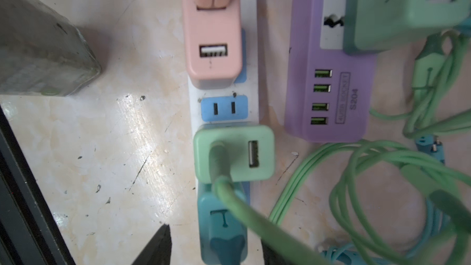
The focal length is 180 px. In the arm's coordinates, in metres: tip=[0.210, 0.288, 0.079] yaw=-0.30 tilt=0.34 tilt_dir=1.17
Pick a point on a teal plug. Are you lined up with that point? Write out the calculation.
Teal plug: pixel (223, 222)
Spot straight below the gripper: (213, 233)
Gap right in the image ~ 0.004 m
Gap up in the image ~ 0.015 m
Image right, in the arm's axes = (cos(yaw), sin(yaw)) = (cos(-0.30), sin(-0.30)) = (0.955, -0.296)
Image up, in the arm's axes = (-sin(yaw), cos(yaw)) = (0.296, 0.955)
Move = gap right * image right + gap up * image up = 0.004 * (0.955, -0.296) + 0.015 * (0.296, 0.955) = (0.008, 0.013) m
New position = tip + move = (0.210, 0.288) + (0.008, 0.013) = (0.218, 0.301) m
Distance to move = sqrt(0.008**2 + 0.013**2) = 0.015 m
Lined up (within 0.02 m)? 0.015 < 0.02, so yes
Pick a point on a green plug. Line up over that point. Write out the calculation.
Green plug: pixel (234, 152)
Spot straight below the gripper: (213, 233)
Gap right in the image ~ 0.010 m
Gap up in the image ~ 0.042 m
Image right, in the arm's axes = (cos(yaw), sin(yaw)) = (cos(-0.30), sin(-0.30)) = (0.955, -0.296)
Image up, in the arm's axes = (-sin(yaw), cos(yaw)) = (0.296, 0.955)
Move = gap right * image right + gap up * image up = 0.010 * (0.955, -0.296) + 0.042 * (0.296, 0.955) = (0.022, 0.037) m
New position = tip + move = (0.210, 0.288) + (0.022, 0.037) = (0.232, 0.325) m
Distance to move = sqrt(0.022**2 + 0.037**2) = 0.043 m
Lined up before moving (within 0.02 m)? 0.043 >= 0.02, so no
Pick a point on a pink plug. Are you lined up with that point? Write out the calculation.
Pink plug: pixel (213, 37)
Spot straight below the gripper: (213, 233)
Gap right in the image ~ 0.000 m
Gap up in the image ~ 0.090 m
Image right, in the arm's axes = (cos(yaw), sin(yaw)) = (cos(-0.30), sin(-0.30)) = (0.955, -0.296)
Image up, in the arm's axes = (-sin(yaw), cos(yaw)) = (0.296, 0.955)
Move = gap right * image right + gap up * image up = 0.000 * (0.955, -0.296) + 0.090 * (0.296, 0.955) = (0.027, 0.086) m
New position = tip + move = (0.210, 0.288) + (0.027, 0.086) = (0.237, 0.374) m
Distance to move = sqrt(0.027**2 + 0.086**2) = 0.090 m
Lined up (within 0.02 m)? 0.090 >= 0.02, so no
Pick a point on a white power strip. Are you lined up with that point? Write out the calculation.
White power strip: pixel (195, 110)
Spot straight below the gripper: (213, 233)
Gap right in the image ~ -0.011 m
Gap up in the image ~ 0.060 m
Image right, in the arm's axes = (cos(yaw), sin(yaw)) = (cos(-0.30), sin(-0.30)) = (0.955, -0.296)
Image up, in the arm's axes = (-sin(yaw), cos(yaw)) = (0.296, 0.955)
Move = gap right * image right + gap up * image up = -0.011 * (0.955, -0.296) + 0.060 * (0.296, 0.955) = (0.007, 0.061) m
New position = tip + move = (0.210, 0.288) + (0.007, 0.061) = (0.217, 0.349) m
Distance to move = sqrt(0.007**2 + 0.061**2) = 0.061 m
Lined up (within 0.02 m)? 0.061 >= 0.02, so no
